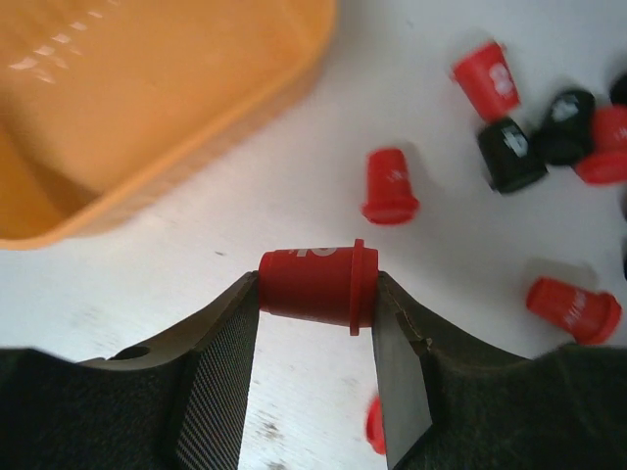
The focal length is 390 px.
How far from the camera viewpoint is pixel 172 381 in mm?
61

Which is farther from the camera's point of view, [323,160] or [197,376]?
[323,160]

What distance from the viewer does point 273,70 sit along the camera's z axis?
0.869 ft

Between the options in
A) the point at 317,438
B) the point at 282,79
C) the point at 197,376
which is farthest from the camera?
the point at 317,438

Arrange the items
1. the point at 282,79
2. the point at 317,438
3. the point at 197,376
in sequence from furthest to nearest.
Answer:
the point at 317,438
the point at 282,79
the point at 197,376

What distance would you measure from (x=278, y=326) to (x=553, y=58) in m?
0.27

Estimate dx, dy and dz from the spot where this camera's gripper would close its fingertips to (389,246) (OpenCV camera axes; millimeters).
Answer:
(55, -12, 111)

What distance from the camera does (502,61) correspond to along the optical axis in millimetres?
236

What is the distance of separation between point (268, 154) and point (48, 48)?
6.90 inches

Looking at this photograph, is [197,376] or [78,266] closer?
[197,376]

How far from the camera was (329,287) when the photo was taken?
0.14 metres

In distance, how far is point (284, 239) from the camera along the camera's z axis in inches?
10.32

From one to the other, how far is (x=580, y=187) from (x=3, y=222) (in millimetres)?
361

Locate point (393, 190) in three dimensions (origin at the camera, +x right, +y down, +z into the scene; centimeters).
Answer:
(4.6, -2.8, 23.2)

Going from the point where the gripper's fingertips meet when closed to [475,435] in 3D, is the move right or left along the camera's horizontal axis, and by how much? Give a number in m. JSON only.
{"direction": "right", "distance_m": 0.029}

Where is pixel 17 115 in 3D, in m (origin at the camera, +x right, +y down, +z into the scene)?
(-0.212, -0.087, 0.270)

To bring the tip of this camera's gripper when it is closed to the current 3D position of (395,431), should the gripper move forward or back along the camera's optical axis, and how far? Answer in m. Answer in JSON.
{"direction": "back", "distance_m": 0.050}

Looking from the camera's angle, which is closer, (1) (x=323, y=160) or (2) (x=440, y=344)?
(2) (x=440, y=344)

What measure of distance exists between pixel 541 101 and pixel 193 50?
0.802ft

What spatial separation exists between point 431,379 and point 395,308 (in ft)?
0.12

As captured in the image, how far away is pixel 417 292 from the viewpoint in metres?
0.26

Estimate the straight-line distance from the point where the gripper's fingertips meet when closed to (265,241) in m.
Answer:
0.12

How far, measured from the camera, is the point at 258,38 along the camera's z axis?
26.6 centimetres

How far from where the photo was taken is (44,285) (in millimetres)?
264

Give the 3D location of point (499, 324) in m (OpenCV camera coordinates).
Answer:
(0.122, 0.058, 0.255)

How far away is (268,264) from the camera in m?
0.15

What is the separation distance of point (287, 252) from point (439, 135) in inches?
6.56
